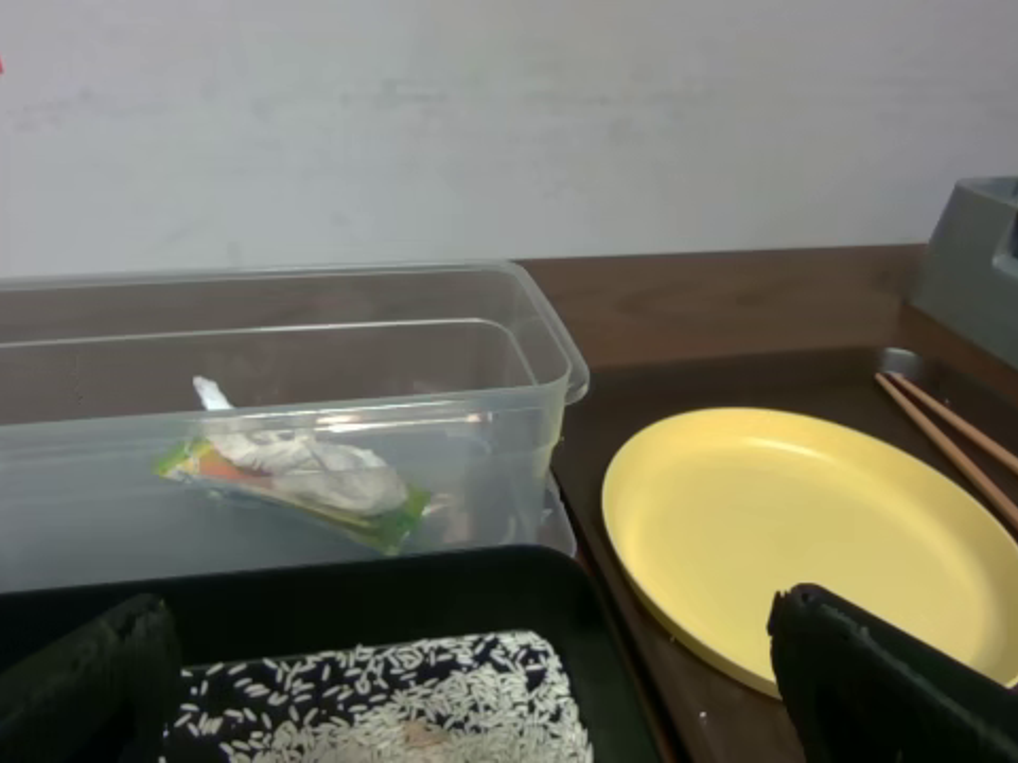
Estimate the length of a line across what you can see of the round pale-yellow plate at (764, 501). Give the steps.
Physical size ≈ 17.5 cm
Edge pixels: (619, 556), (1012, 542)
Size in pixels = √((1012 − 619)² + (556 − 542)²) = 393 px
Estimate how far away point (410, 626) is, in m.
0.274
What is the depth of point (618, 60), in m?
0.553
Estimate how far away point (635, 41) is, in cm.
54.8
